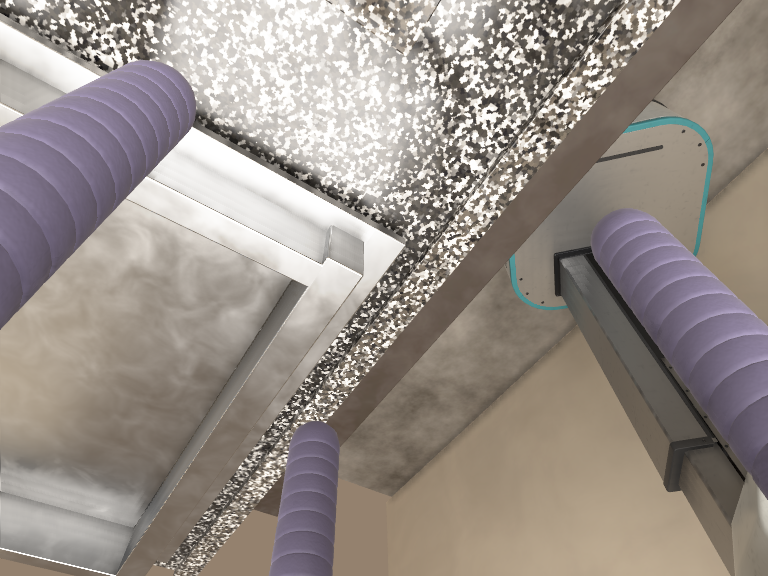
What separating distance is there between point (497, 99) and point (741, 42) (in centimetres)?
122.7

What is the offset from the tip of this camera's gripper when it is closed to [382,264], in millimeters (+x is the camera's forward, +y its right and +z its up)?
(402, 2, 22)

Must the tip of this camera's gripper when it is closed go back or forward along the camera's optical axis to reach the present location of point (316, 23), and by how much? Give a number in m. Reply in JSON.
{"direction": "forward", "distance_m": 0.291}

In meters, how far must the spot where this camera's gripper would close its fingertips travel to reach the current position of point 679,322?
0.08

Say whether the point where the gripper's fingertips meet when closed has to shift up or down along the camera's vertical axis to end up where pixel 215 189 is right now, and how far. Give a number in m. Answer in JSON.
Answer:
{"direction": "up", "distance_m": 0.086}

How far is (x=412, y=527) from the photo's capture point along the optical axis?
2118mm

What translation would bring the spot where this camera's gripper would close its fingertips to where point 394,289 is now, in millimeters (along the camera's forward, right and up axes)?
(450, 16, -6)

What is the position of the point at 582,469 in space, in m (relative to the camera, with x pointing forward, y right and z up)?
(1.503, 0.596, -0.545)

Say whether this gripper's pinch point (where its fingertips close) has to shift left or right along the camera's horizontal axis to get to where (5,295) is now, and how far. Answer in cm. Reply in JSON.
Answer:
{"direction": "left", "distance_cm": 3.5}

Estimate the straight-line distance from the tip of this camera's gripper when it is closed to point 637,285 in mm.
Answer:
67

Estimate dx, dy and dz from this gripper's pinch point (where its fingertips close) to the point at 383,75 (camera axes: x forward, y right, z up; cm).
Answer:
(31.6, 0.3, 19.0)

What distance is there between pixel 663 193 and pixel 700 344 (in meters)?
1.33

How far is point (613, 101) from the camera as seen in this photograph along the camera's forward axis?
0.57m

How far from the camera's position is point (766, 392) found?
0.08 metres

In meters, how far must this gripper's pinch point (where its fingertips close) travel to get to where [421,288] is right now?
0.44

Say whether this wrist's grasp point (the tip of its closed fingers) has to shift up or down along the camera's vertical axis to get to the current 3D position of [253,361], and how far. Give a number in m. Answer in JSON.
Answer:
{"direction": "down", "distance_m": 0.085}

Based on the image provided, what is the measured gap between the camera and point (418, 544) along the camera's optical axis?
6.664ft

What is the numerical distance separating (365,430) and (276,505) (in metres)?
1.11

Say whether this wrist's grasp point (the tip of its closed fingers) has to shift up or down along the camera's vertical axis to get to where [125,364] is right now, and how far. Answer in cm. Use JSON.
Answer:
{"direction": "down", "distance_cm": 10.1}

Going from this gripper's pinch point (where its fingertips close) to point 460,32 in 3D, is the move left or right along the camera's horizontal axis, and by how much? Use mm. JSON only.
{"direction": "right", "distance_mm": 71}
